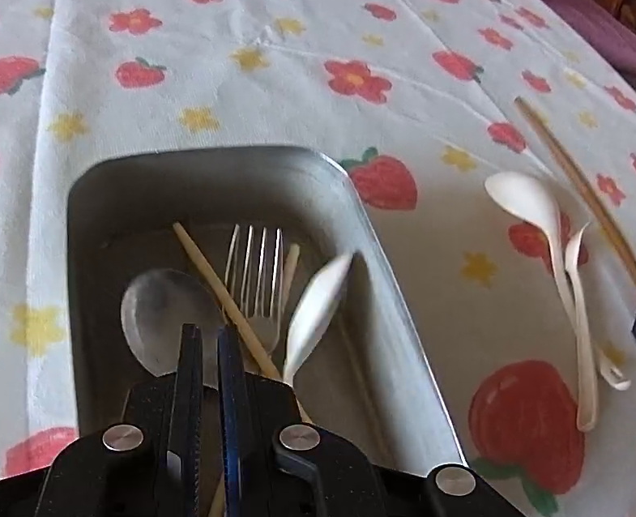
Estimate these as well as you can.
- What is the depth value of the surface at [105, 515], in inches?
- 2.4 in
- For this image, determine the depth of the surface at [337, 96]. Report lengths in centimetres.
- 35.1 cm
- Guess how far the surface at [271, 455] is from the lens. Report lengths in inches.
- 3.2 in
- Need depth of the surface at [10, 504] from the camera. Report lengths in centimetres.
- 6.3 cm
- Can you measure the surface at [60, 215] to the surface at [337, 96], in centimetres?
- 21.3 cm
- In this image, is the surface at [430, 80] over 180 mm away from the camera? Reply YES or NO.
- YES
